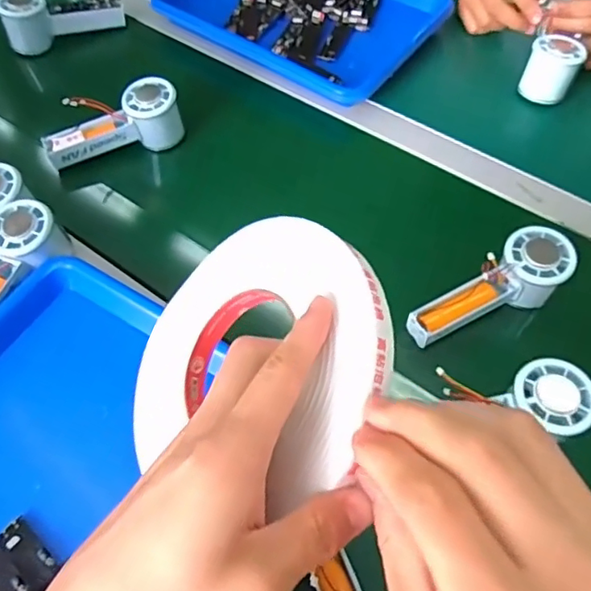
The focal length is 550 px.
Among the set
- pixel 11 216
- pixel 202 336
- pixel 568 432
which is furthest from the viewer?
pixel 11 216

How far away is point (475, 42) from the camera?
2.432 ft

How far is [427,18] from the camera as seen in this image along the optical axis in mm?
716

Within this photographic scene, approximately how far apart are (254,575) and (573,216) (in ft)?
1.66

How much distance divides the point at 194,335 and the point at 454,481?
0.566 ft

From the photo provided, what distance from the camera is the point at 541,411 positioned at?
1.392ft

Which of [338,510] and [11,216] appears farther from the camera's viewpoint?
[11,216]

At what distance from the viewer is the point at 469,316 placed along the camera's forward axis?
19.67 inches

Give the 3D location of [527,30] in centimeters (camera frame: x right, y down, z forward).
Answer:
(28.8, -33.0, 68.6)

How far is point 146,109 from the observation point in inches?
22.60

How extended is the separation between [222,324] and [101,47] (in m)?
0.61

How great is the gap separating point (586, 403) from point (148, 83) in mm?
514

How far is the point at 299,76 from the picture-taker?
0.65 metres

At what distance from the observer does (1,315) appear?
1.535 ft

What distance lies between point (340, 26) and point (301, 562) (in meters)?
0.68

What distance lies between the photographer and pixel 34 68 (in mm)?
733

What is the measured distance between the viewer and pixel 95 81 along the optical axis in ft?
2.50

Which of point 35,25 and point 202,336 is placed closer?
point 202,336

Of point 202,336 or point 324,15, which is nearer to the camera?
point 202,336

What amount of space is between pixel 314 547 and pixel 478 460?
0.07 m

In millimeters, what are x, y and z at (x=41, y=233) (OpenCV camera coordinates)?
(-227, -56, 482)

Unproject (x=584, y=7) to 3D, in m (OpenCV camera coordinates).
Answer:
(0.331, -0.331, 0.634)

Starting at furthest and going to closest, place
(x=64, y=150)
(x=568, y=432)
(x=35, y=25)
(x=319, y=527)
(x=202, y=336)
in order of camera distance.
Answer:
(x=35, y=25) > (x=64, y=150) > (x=568, y=432) > (x=202, y=336) > (x=319, y=527)
